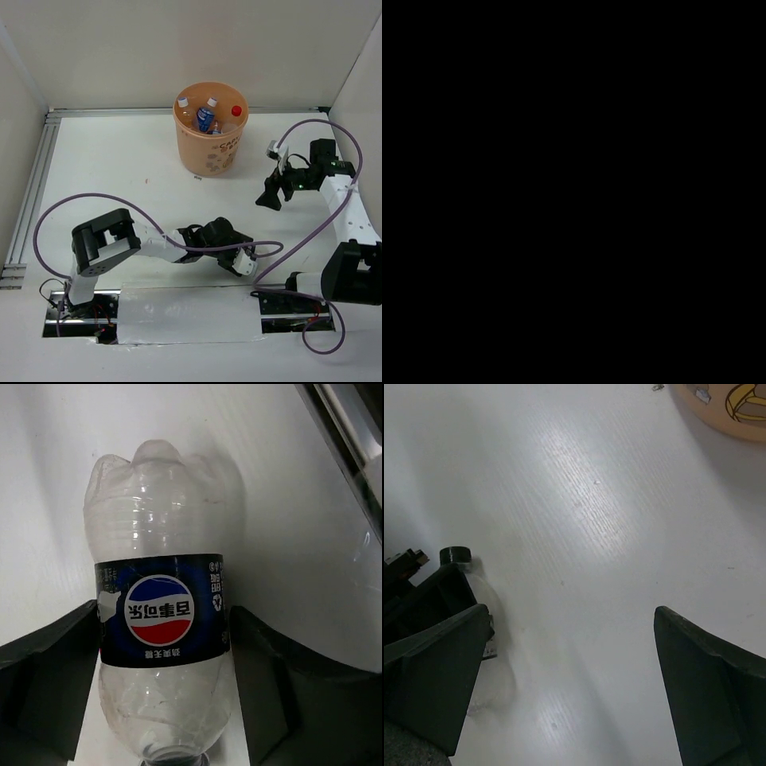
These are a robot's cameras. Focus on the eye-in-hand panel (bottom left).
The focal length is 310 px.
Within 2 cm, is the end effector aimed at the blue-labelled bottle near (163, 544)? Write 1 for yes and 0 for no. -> 0
